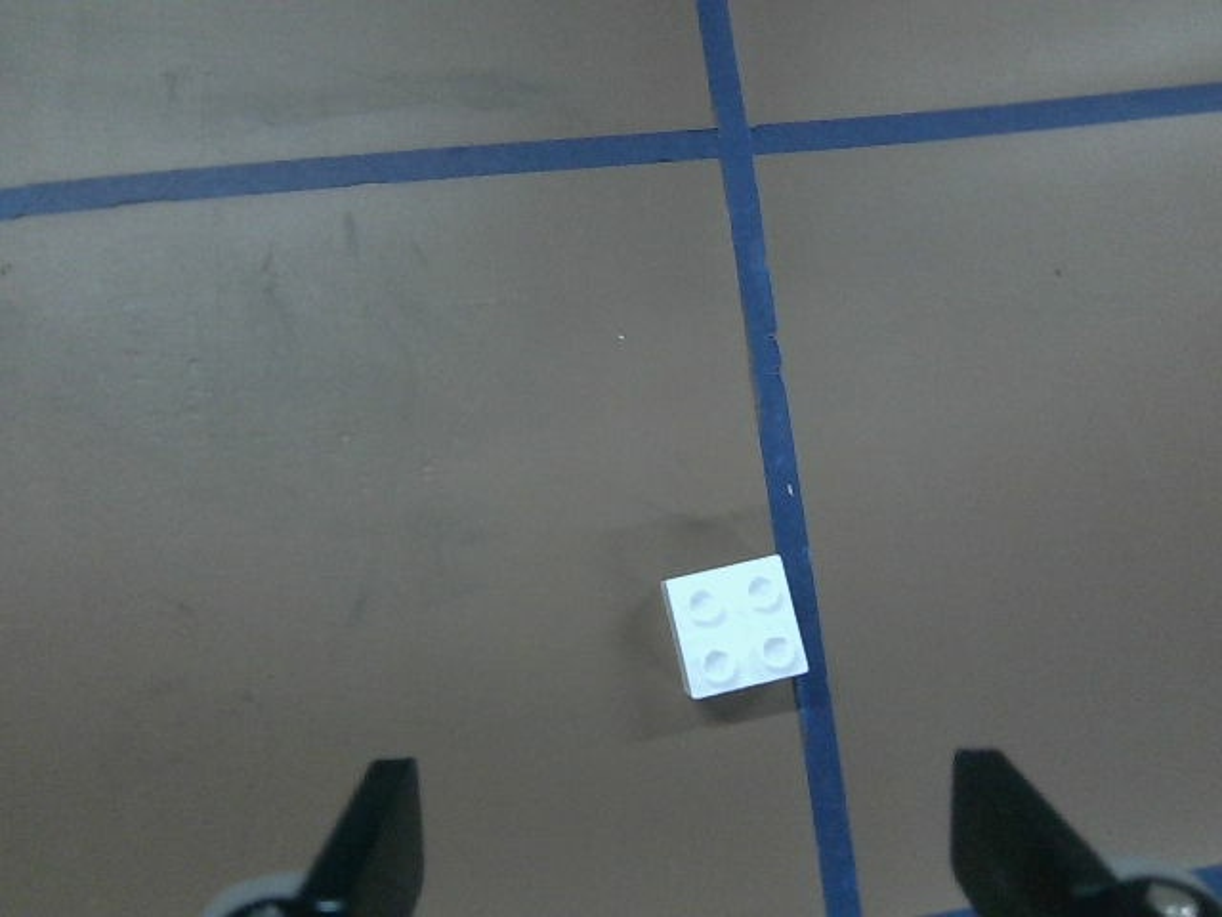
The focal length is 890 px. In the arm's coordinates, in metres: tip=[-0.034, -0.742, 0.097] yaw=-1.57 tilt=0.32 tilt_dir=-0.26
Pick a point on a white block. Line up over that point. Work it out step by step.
White block: at (736, 635)
Where the gripper would land: (633, 730)
Error right in the image ~ 0.025 m
Error up in the image ~ 0.026 m
Image right, in the arm's axes = (cos(yaw), sin(yaw)) = (cos(-1.57), sin(-1.57)) = (0.001, -1.000)
Image up, in the arm's axes = (-sin(yaw), cos(yaw)) = (1.000, 0.001)
Move = error right * image right + error up * image up = 0.025 * (0.001, -1.000) + 0.026 * (1.000, 0.001) = (0.026, -0.025) m
New position = tip + move = (-0.034, -0.742) + (0.026, -0.025) = (-0.008, -0.767) m
Length of the move = sqrt(0.026**2 + (-0.025)**2) = 0.036 m
Lined up already (within 0.02 m)? 0.036 >= 0.02, so no
